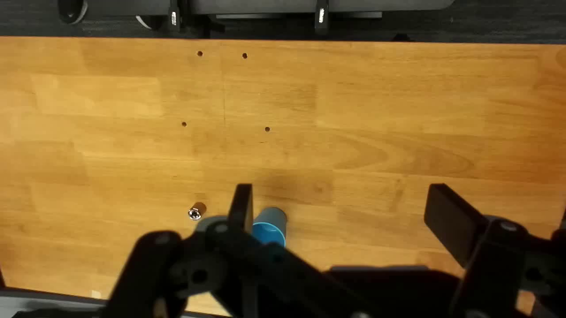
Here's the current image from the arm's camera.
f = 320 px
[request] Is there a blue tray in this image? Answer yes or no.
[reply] no
[request] How far is the point at (76, 90) from where the picture was taken? A rough figure will do.
[reply] 25 inches
[request] Can the camera see the cup right now? Answer yes or no.
[reply] yes
[request] Please tell me the depth of the point at (358, 187) as seen from the camera. A rough figure will do.
[reply] 23 inches
